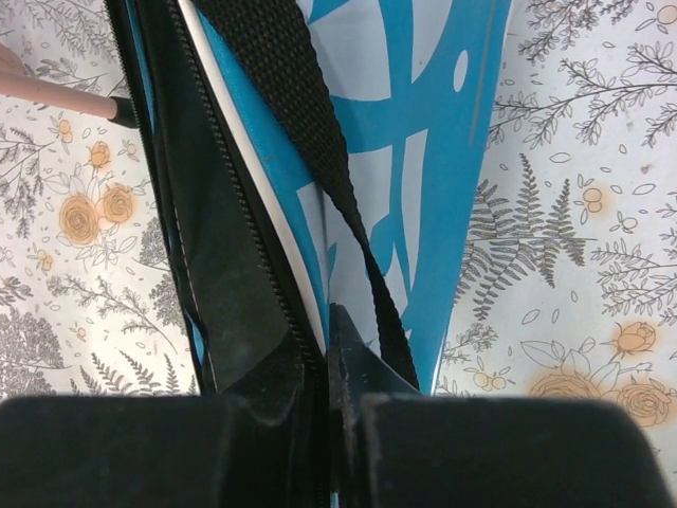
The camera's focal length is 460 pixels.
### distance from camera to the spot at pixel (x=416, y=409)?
about 1.3in

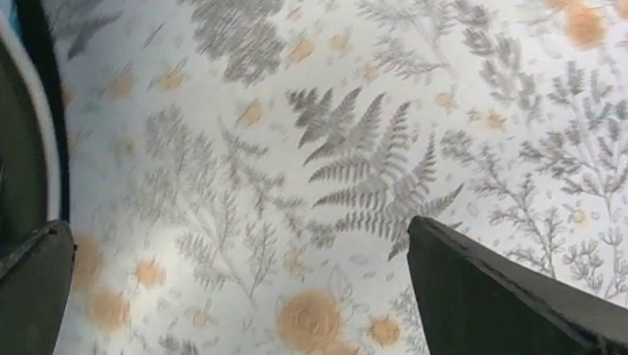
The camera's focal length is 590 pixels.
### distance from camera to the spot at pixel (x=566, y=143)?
about 18.2in

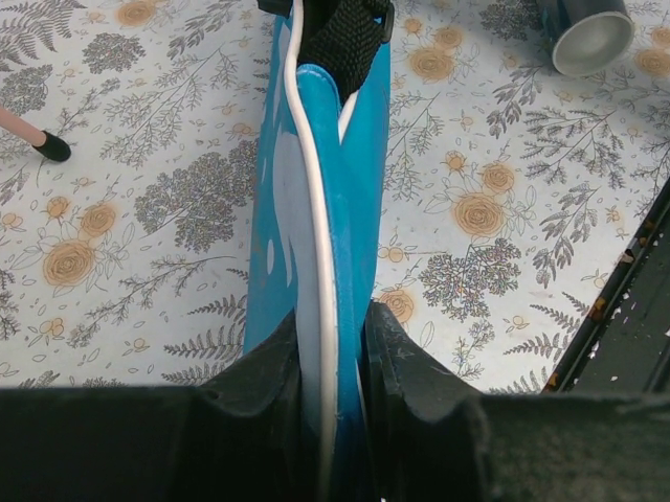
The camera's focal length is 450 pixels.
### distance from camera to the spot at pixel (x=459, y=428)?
about 1.3in

